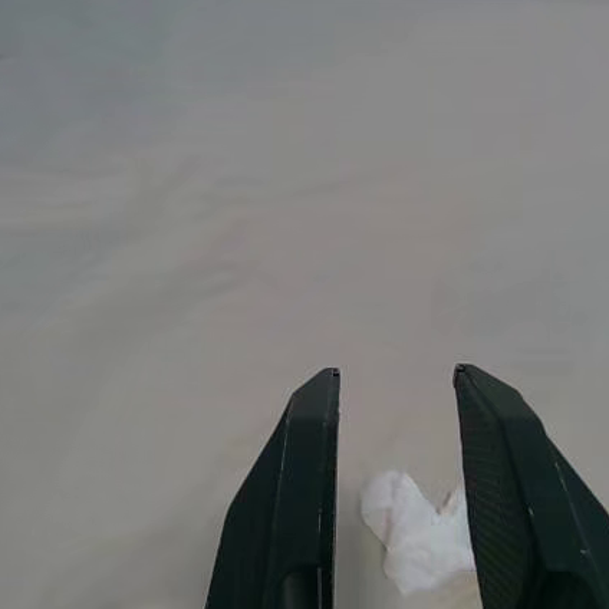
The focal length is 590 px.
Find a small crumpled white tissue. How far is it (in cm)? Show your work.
Location: (418, 532)
Endpoints: (405, 473), (432, 589)
Span in the image = sqrt((432 - 405)^2 + (589 - 473)^2) = 119 px
Physical span ≈ 5.4 cm
Depth = focal length * physical span / span in the image = 590 * 5.4 / 119 = 26.8 cm
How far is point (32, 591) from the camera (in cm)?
27.3
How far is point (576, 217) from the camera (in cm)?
43.9
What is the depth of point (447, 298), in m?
0.387
